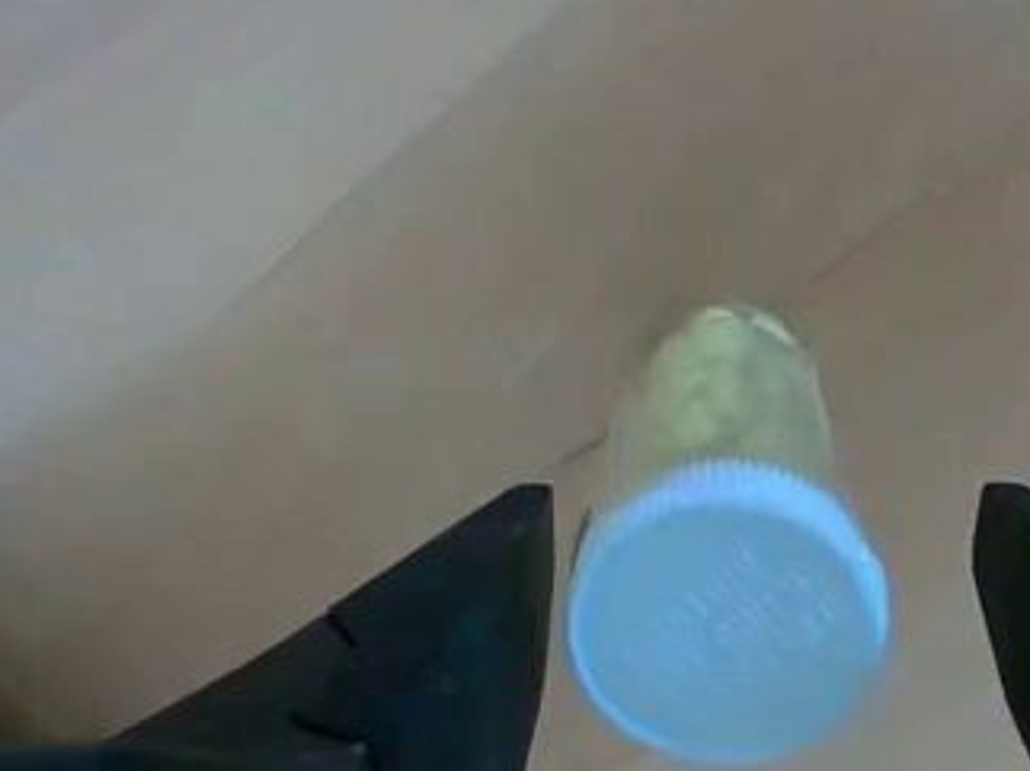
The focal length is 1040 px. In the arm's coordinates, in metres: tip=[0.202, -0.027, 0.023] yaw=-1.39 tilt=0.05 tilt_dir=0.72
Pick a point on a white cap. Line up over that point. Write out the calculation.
White cap: at (730, 593)
Going straight down, the gripper lands at: (760, 538)
Gap right in the image ≈ -0.005 m
Gap up in the image ≈ 0.007 m (measured parallel to the ground, though from here the point appears below the landing spot)
Image right, in the arm's axes = (cos(yaw), sin(yaw)) = (cos(-1.39), sin(-1.39)) = (0.180, -0.984)
Image up, in the arm's axes = (-sin(yaw), cos(yaw)) = (0.984, 0.180)
Move = gap right · image right + gap up · image up = -0.005 · (0.180, -0.984) + 0.007 · (0.984, 0.180) = (0.006, 0.006) m
New position = tip + move = (0.202, -0.027) + (0.006, 0.006) = (0.208, -0.021) m
Length of the move = √(0.006² + 0.006²) = 0.008 m
Lined up before the move (within 0.02 m)? 0.008 < 0.02, so yes
